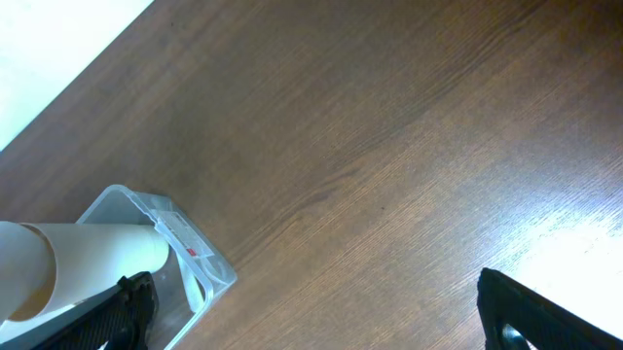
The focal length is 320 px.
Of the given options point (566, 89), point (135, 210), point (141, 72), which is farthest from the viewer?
point (141, 72)

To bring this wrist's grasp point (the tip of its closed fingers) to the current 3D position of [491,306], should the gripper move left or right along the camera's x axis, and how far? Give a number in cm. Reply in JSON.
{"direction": "right", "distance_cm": 5.1}

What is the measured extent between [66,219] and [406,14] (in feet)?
1.941

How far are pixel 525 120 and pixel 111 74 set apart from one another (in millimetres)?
602

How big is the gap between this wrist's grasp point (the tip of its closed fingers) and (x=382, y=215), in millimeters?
321

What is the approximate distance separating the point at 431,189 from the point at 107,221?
411mm

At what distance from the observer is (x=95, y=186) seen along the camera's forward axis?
0.488m

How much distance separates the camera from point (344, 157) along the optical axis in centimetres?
41.9

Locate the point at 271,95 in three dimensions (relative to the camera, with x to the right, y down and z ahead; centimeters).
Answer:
(-5.3, -11.1, 44.8)

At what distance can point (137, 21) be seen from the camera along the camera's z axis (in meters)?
0.505

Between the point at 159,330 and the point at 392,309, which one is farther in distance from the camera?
the point at 159,330

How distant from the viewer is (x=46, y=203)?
0.503 metres

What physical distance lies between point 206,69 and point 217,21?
76 millimetres

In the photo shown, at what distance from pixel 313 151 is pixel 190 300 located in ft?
0.867

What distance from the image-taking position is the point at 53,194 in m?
0.502

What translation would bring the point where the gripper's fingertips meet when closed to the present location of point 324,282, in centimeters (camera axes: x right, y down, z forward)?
(2.1, 10.5, 31.2)

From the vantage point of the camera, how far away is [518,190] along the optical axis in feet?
1.227

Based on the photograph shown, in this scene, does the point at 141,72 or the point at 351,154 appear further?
the point at 141,72

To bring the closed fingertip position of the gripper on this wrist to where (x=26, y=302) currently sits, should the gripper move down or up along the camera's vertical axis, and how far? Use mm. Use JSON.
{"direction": "down", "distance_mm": 71}

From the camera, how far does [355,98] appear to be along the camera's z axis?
42.4 cm

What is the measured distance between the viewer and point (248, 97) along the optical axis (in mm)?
454

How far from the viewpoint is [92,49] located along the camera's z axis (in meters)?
0.502

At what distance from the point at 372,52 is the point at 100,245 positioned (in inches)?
15.69

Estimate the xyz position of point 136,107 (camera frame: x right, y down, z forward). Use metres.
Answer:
(-0.268, -0.104, 0.489)

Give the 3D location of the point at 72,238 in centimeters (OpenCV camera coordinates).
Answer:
(-22.6, 6.2, 29.9)

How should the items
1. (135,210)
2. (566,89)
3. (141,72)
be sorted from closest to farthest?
(566,89) → (135,210) → (141,72)

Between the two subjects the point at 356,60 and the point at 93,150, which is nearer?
the point at 356,60
